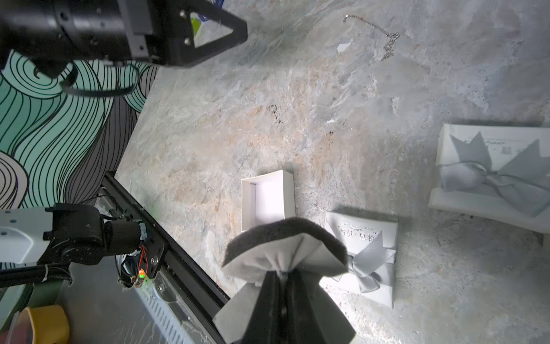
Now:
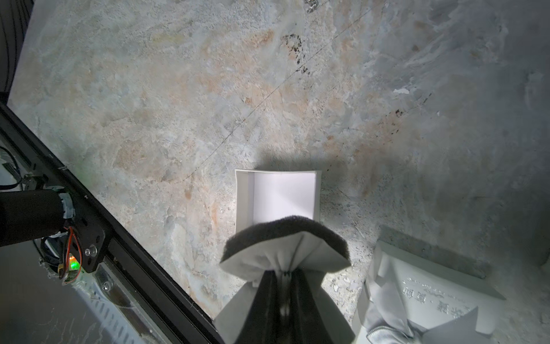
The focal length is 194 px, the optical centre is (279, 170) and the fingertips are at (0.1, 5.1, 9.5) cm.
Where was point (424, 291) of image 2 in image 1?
[351, 229]
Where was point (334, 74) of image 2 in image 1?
[295, 120]
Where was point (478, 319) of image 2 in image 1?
[383, 239]
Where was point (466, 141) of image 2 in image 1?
[369, 140]
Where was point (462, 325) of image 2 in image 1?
[374, 245]
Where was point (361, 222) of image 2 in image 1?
[320, 202]
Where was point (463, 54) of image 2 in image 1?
[358, 96]
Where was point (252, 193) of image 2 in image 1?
[254, 198]
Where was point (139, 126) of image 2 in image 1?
[190, 172]
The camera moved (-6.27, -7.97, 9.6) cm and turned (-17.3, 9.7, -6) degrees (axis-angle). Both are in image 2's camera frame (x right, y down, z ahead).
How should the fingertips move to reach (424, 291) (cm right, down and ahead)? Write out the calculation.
Match in image 1: (351, 229)
Lens distortion: small
Without the rotation = (351, 229) rotated by (17.3, -9.7, 6) degrees = (310, 172)
Disparity in y = 172 - 291 = -119 px
Pixels from centre = 172 - 170 = 2 px
Depth = (focal length × move down - pixels from centre × move ahead) / disparity = (194 × (-7.97) - 2 × 9.6) / (-119) = (-1546.18 - 19.2) / (-119) = -1565.38 / (-119) = 13.2 cm
Right of the camera ≈ 9.9 cm
Down from the camera ≈ 7.7 cm
Offset = (right, down, depth) - fingertips = (9.9, 7.7, 13.2) - (0.1, 5.1, 9.5) = (9.8, 2.6, 3.7) cm
Would closing now pinch that exact spot? no
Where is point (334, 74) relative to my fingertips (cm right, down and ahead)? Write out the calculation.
Match in image 1: (295, 120)
Lens distortion: small
Without the rotation = (295, 120) rotated by (17.3, -9.7, 6) degrees = (271, 51)
Disparity in x = 271 - 334 = -63 px
Pixels from centre = 271 - 279 = -8 px
Depth = (focal length × move right - pixels from centre × move ahead) / disparity = (194 × (-6.27) - (-8) × 9.6) / (-63) = (-1216.38 - (-76.8)) / (-63) = -1139.58 / (-63) = 18.1 cm
Right of the camera ≈ 5.1 cm
Down from the camera ≈ -8.3 cm
Offset = (right, down, depth) - fingertips = (5.1, -8.3, 18.1) - (0.1, 5.1, 9.5) = (5.0, -13.4, 8.6) cm
Would closing now pinch that exact spot? no
